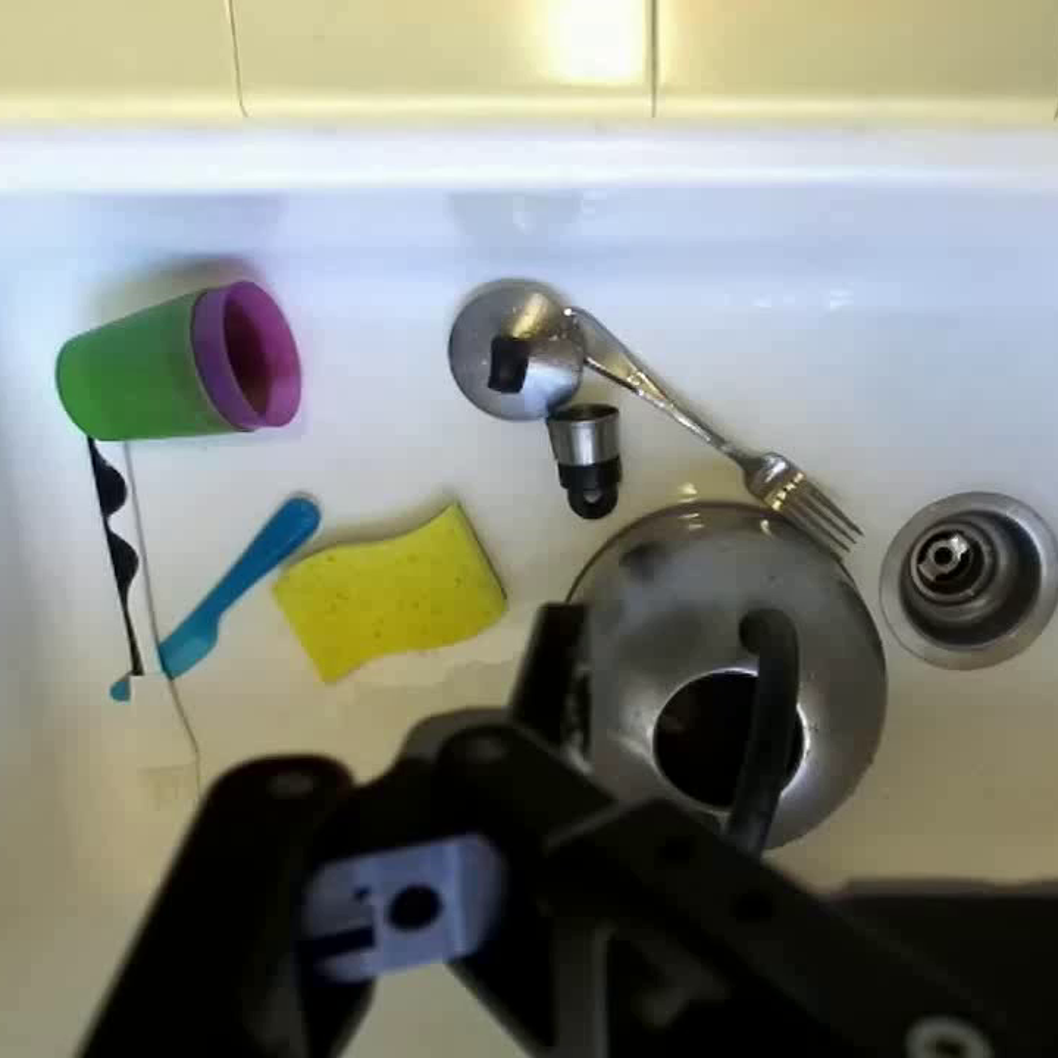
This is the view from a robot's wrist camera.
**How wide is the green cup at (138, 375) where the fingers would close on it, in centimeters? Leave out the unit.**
6.7

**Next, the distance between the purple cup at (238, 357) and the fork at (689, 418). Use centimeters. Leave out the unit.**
24.0

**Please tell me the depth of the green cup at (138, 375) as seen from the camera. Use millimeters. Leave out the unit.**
525

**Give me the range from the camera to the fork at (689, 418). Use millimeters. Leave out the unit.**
607

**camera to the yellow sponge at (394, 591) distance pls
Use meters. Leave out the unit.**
0.611

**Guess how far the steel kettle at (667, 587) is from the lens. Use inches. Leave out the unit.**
22.1

